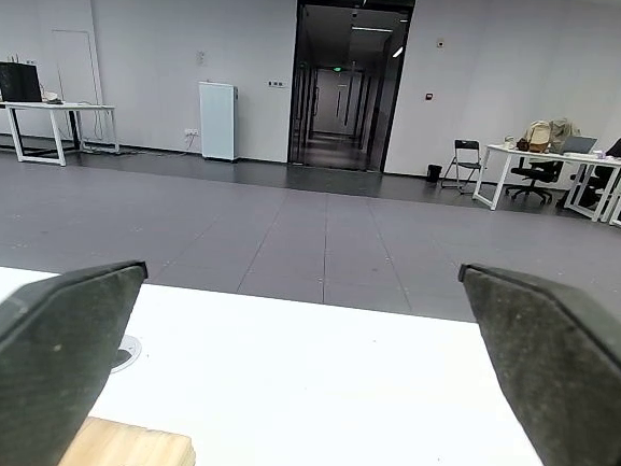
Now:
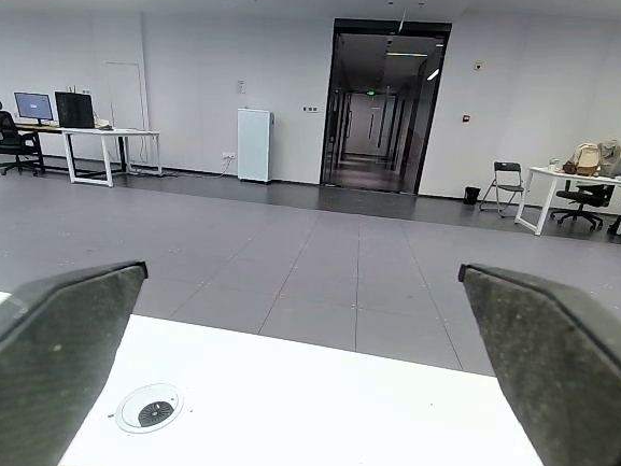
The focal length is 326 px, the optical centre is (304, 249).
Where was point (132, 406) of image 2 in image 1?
hidden
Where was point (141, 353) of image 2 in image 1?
hidden
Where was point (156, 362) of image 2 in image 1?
hidden
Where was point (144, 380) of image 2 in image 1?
hidden
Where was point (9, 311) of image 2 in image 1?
on the gripper
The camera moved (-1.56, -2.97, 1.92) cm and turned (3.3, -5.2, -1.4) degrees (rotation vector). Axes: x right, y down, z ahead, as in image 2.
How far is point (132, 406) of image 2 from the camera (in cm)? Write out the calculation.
Match in image 1: hidden, so can't triangulate
Depth ≈ 32.5 cm
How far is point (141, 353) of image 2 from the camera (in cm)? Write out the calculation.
Match in image 1: hidden, so can't triangulate
Depth ≈ 39.2 cm
